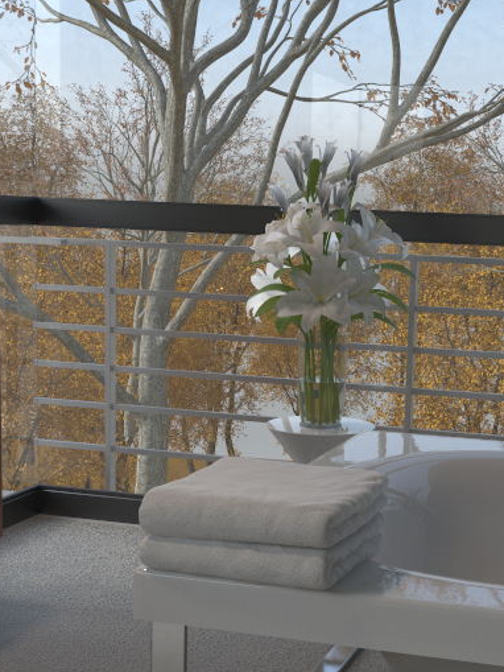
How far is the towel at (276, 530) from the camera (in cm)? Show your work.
Edge pixels: (139, 510), (381, 534)
Physical size: about 39.5 cm
Apparent size = sqrt((381 - 139)^2 + (534 - 510)^2) = 243 px
Focal length: about 1170 px
Depth = focal length * physical size / apparent size = 1170 * 39.5 / 243 = 190.2 cm
